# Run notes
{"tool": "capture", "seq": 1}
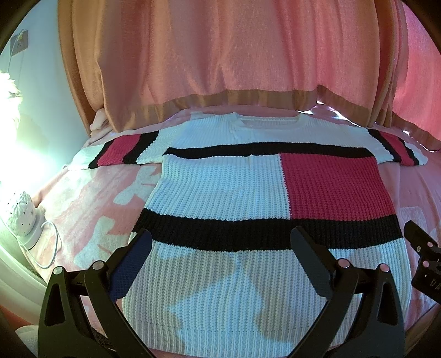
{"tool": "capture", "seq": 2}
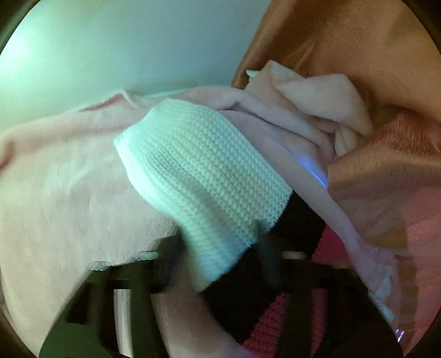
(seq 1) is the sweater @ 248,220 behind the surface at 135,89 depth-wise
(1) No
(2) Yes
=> 1
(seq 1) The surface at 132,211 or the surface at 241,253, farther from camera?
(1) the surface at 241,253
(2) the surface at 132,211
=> 2
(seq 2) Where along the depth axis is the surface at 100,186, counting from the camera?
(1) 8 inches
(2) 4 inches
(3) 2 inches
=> 2
